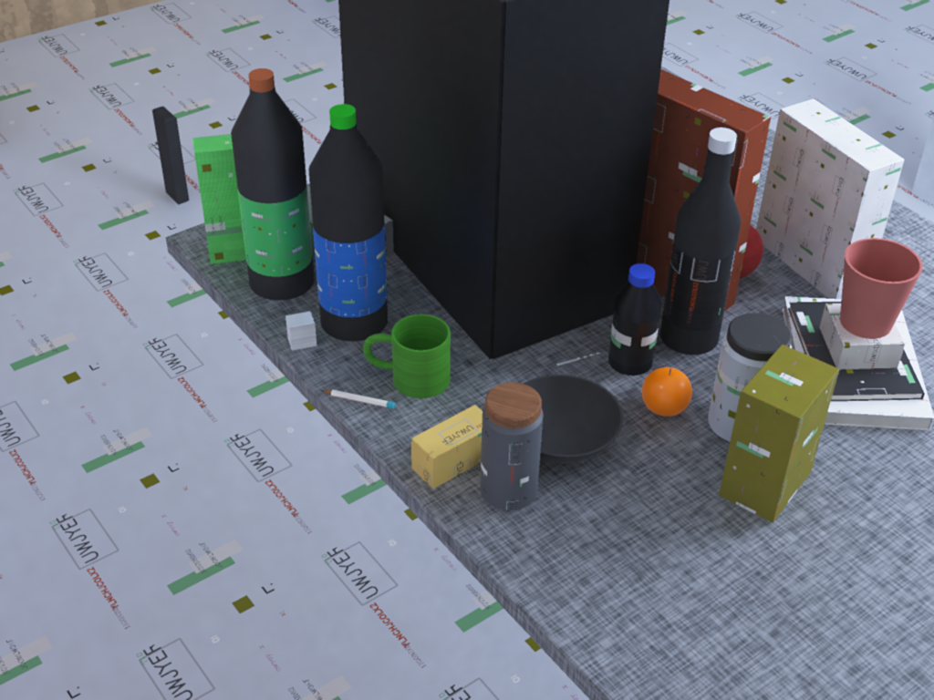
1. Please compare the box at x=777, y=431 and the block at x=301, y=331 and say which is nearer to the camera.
The box.
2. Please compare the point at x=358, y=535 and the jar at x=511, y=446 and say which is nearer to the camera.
The jar at x=511, y=446.
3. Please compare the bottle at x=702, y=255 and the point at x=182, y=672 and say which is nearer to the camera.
The bottle at x=702, y=255.
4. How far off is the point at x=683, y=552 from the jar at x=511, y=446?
~0.22 metres.
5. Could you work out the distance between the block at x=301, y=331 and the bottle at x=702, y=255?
~0.50 metres.
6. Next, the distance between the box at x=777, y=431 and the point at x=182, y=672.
~1.27 metres.
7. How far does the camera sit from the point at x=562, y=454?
~1.48 metres.
